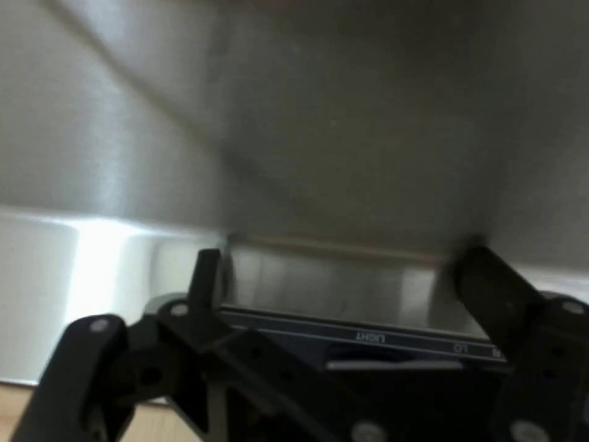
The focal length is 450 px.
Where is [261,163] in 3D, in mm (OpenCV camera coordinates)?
(-10, -17, 136)

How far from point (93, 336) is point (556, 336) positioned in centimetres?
10.2

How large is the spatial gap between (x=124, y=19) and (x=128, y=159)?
0.166 ft

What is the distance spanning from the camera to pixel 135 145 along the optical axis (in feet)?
0.435

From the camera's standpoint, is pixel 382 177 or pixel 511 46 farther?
pixel 382 177

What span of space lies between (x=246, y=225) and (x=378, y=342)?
0.210 feet

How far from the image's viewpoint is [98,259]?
16.8 cm

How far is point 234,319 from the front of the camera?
16.6cm

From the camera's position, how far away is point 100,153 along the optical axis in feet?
0.449

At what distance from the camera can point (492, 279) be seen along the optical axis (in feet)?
0.481

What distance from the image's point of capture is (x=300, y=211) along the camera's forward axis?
15.7cm

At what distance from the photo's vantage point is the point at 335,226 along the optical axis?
16.3cm

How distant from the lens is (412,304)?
0.171 m

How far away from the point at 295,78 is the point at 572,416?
0.086 m

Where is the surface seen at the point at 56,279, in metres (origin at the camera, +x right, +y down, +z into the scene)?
(-0.091, 0.022, 0.165)

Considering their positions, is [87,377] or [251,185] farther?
[251,185]

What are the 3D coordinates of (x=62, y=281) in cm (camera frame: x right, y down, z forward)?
(-8.8, 2.3, 16.5)

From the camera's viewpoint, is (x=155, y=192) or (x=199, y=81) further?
(x=155, y=192)

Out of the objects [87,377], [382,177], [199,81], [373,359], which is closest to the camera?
[87,377]

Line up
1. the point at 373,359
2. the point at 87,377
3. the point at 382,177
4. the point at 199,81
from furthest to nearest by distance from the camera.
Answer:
the point at 373,359 → the point at 382,177 → the point at 199,81 → the point at 87,377

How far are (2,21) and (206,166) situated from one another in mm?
63

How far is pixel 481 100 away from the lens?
11.2 cm

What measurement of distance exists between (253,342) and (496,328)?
8.7 centimetres
